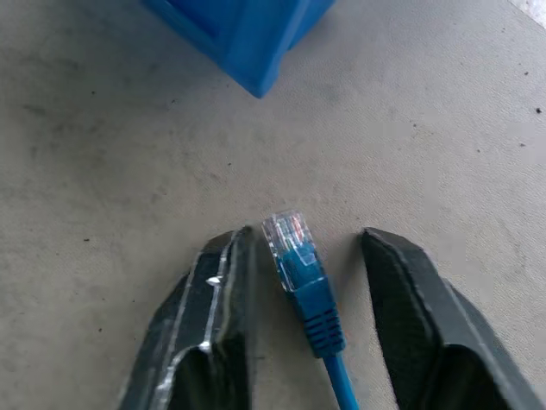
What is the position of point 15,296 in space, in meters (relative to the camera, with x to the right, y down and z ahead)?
(-0.073, 0.026, 0.093)

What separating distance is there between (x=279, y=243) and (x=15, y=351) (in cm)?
7.8

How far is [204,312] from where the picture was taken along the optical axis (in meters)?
0.062

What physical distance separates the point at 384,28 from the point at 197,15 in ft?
0.228

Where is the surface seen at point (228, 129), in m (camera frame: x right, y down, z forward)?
(-0.014, -0.024, 0.107)

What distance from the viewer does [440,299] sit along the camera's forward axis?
0.065 metres

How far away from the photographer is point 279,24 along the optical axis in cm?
7.3

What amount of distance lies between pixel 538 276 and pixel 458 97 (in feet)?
0.205

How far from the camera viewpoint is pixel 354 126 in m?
0.111

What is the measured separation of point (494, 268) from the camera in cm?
10.6

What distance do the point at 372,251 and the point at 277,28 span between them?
0.057m

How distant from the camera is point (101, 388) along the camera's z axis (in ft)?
0.297

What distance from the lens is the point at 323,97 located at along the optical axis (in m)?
0.112

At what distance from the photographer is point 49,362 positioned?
3.58 inches

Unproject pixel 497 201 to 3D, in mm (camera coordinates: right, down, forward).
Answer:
(72, -1, 109)

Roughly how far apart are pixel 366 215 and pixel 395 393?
50 mm

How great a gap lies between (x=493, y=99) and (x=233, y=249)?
10.2 cm

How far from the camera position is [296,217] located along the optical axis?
0.332 ft
